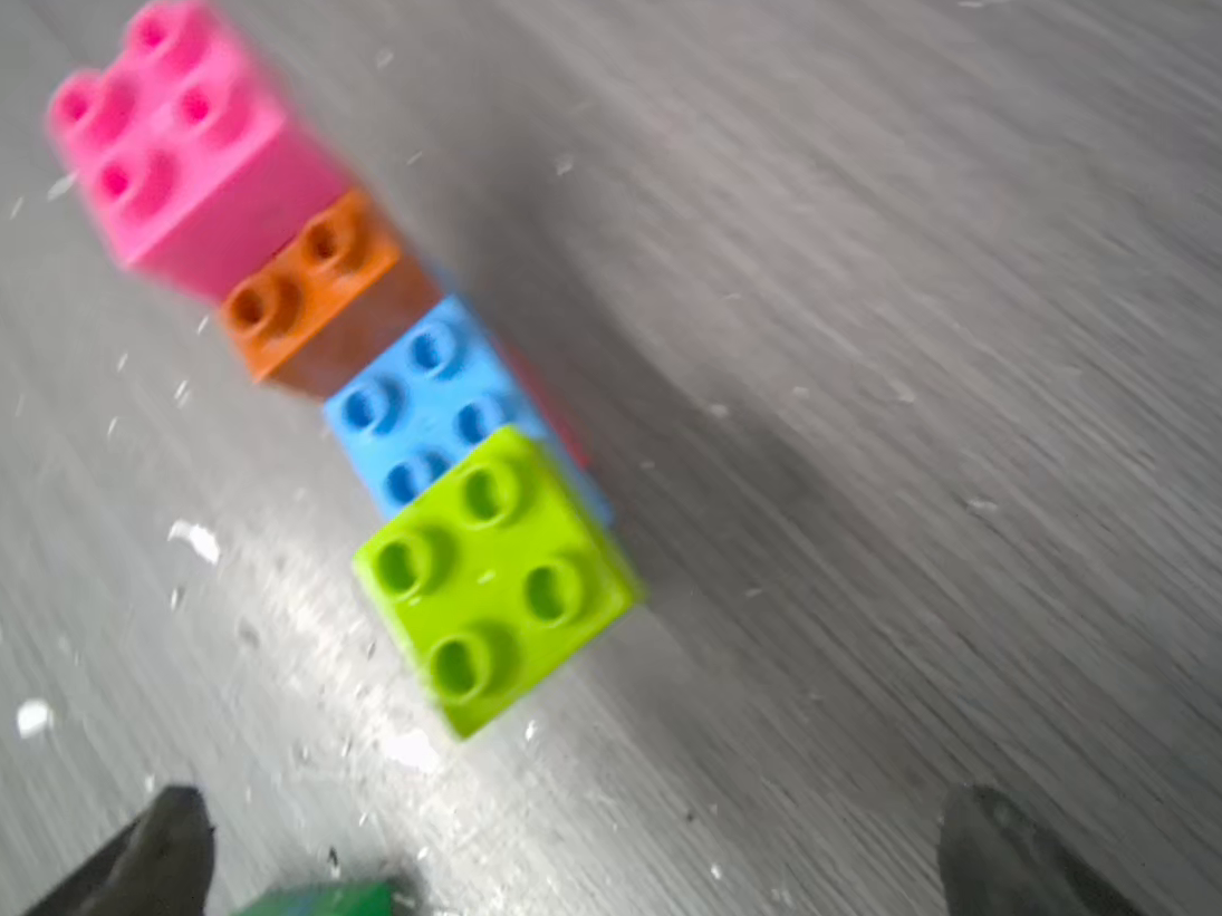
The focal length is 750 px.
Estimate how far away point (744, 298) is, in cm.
16.8
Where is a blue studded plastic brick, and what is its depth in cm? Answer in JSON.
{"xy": [439, 392], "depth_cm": 13.5}
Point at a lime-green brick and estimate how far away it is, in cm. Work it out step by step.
Location: (498, 577)
Opposite edges: (406, 645), (583, 504)
Apparent span = √((583 - 406)² + (645 - 504)²) = 226 px
Actual span ≈ 3.1 cm
Depth = focal length × actual span / apparent span = 750 × 3.1 / 226 = 10.3 cm
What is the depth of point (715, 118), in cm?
17.8
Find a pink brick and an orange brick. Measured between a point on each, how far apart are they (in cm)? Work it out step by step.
Pink brick: pixel (201, 169), depth ≈ 11.0 cm
Orange brick: pixel (342, 289), depth ≈ 12.4 cm
Gap in the image plane ≈ 2.1 cm
Depth gap = 12.4 - 11.0 = 1.4 cm
Total distance = √(gap in the image plane² + depth gap²) = √(2.1² + 1.4²) = 2.5 cm
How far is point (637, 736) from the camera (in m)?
0.16
